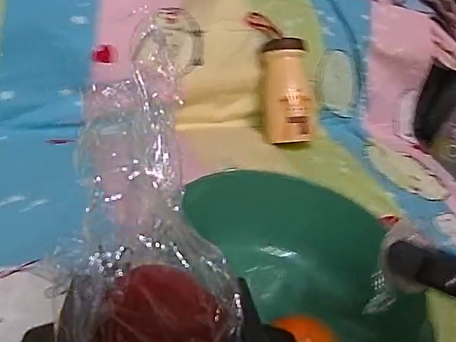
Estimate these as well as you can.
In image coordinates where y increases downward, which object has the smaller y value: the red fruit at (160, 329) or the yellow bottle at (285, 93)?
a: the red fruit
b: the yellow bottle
b

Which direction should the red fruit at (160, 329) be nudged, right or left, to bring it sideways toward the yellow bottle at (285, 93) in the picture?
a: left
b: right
b

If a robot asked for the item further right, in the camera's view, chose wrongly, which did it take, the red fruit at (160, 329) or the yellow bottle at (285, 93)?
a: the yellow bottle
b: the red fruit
b

